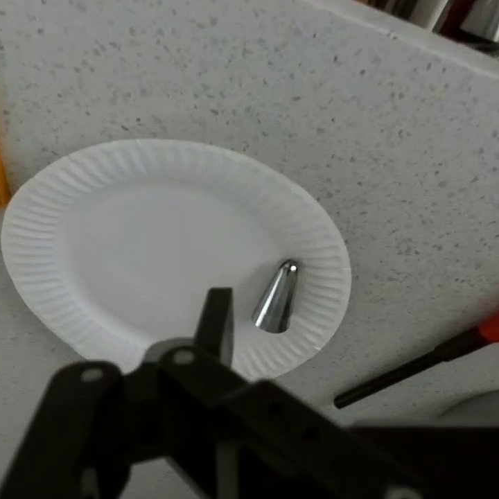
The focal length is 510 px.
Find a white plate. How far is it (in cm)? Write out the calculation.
Position in the image: (158, 235)
Edges: (1, 247), (350, 267)
Size in pixels = sqrt((350 - 1)**2 + (267 - 247)**2) = 350 px
Physical size ~ 22.3 cm
Depth = focal length * physical size / size in pixels = 510 * 22.3 / 350 = 32.5 cm
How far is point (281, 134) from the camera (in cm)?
27.8
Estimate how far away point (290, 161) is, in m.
0.29
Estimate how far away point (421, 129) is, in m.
0.27
